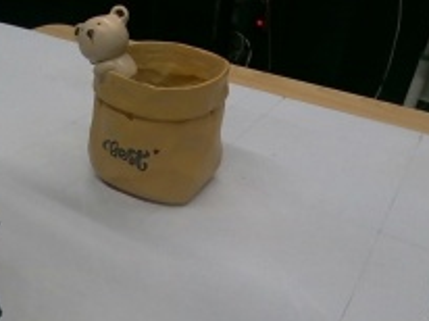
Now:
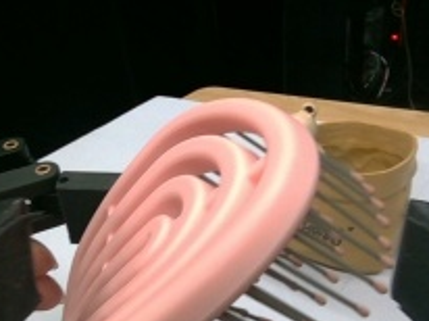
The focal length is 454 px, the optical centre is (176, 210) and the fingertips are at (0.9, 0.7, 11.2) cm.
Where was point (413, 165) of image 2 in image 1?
[222, 89]
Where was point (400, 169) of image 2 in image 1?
[206, 89]
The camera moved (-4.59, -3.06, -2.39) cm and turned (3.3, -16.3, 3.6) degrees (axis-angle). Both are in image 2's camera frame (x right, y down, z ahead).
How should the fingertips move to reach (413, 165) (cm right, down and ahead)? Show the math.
In image 1: (222, 89)
Lens distortion: small
Corrected for the turn = (222, 89) rotated by (-3.3, 16.3, -3.6) degrees = (351, 102)
Parallax in y = 102 - 165 = -63 px
Pixels from centre = 102 - 210 = -108 px
Depth = (focal length · move down - pixels from centre · move ahead) / parallax = (454 · (-3.06) - (-108) · (-2.39)) / (-63) = (-1389.24 - 258.12) / (-63) = -1647.36 / (-63) = 26.1 cm
Right of the camera = (x - centre x) · depth / focal length = (413 - 176) · 26.1 / 454 = 13.6 cm
Down from the camera = (y - centre y) · depth / focal length = (165 - 210) · 26.1 / 454 = -2.6 cm
From the fingertips = (right, down, depth) - fingertips = (13.6, -2.6, 26.1) - (0.9, 0.7, 11.2) = (12.7, -3.3, 14.9) cm
Between the fingers? no
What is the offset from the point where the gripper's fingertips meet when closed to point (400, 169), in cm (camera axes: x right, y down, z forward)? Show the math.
In image 1: (206, 89)
Lens distortion: small
Corrected for the turn = (206, 89) rotated by (-3.3, 16.3, -3.6) degrees = (333, 105)
Parallax in x = 333 - 400 = -67 px
Pixels from centre = 333 - 176 = 157 px
Depth = (focal length · move right - pixels from centre · move ahead) / parallax = (454 · (-4.59) - 157 · (-2.39)) / (-67) = (-2083.86 - (-375.23)) / (-67) = -1708.63 / (-67) = 25.5 cm
Right of the camera ≈ 12.8 cm
Down from the camera ≈ -2.3 cm
From the fingertips = (right, down, depth) - fingertips = (12.8, -2.3, 25.5) - (0.9, 0.7, 11.2) = (11.9, -3.0, 14.3) cm
Between the fingers? no
